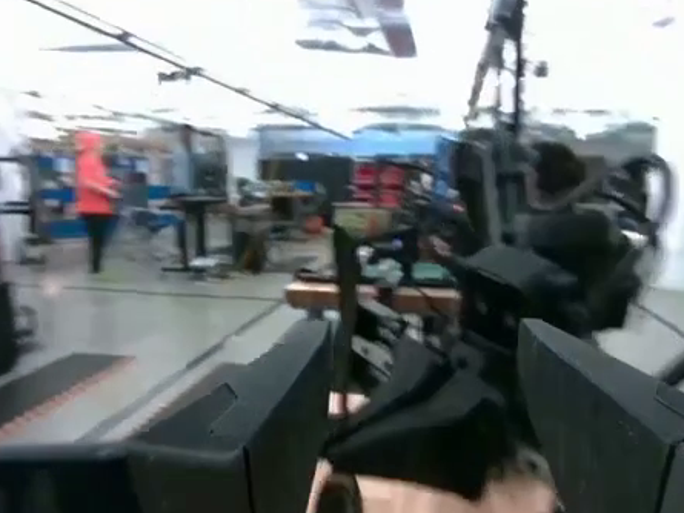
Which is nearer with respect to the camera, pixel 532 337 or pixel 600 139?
pixel 532 337

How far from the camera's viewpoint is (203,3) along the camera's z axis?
4856 mm

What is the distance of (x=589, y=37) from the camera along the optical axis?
4.596m

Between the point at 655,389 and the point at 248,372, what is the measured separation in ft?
0.201

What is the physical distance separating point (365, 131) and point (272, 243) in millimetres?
1631

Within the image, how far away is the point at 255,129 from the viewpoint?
5.584 meters

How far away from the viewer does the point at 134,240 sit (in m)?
6.023

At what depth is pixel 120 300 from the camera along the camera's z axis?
15.844ft

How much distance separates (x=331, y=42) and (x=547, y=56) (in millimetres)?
2198

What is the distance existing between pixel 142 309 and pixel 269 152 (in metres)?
2.171

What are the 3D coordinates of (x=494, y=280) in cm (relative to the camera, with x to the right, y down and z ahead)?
(7.7, 1.2, 24.6)

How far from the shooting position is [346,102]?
17.784 ft

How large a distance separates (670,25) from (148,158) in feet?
17.930

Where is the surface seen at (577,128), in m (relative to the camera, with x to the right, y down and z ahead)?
(2.337, -1.278, 4.742)

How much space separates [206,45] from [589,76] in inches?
154.67

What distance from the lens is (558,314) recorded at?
0.778 feet

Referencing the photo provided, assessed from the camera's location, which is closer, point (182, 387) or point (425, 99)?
point (182, 387)

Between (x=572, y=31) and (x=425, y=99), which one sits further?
(x=425, y=99)

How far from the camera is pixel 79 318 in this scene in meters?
4.266

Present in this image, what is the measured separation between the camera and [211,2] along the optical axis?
4845 mm

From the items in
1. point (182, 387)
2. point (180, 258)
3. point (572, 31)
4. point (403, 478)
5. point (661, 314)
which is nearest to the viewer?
point (403, 478)

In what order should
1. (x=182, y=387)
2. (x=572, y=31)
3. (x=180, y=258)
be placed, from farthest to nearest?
(x=180, y=258) → (x=572, y=31) → (x=182, y=387)

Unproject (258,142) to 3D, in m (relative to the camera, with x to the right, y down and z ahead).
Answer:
(-0.903, -1.267, 5.604)
